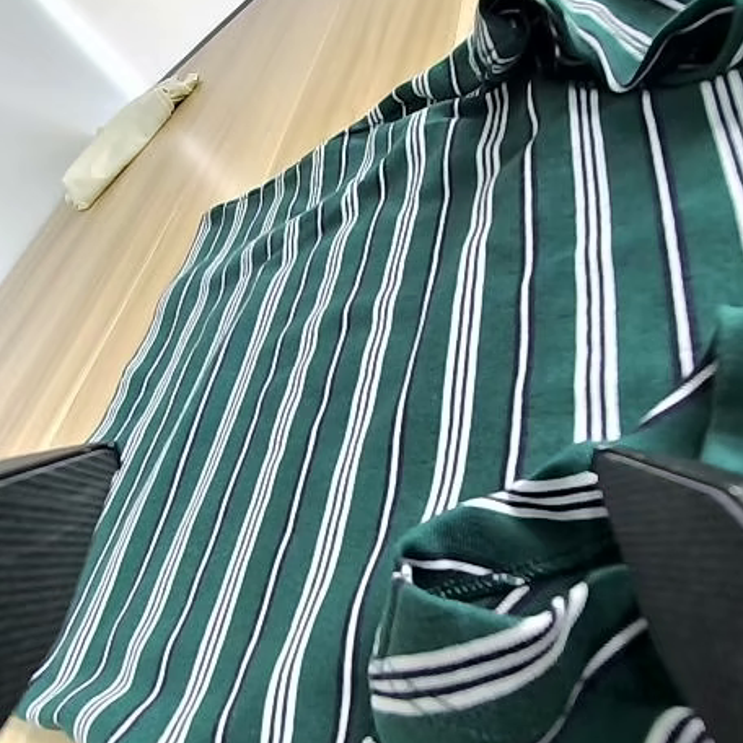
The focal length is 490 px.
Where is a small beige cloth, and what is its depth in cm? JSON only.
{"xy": [134, 126], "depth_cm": 61.3}
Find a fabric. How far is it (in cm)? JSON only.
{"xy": [587, 228], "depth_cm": 15.3}
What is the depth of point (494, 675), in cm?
9.0
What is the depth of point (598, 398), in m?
0.125
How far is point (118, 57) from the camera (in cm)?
81.5
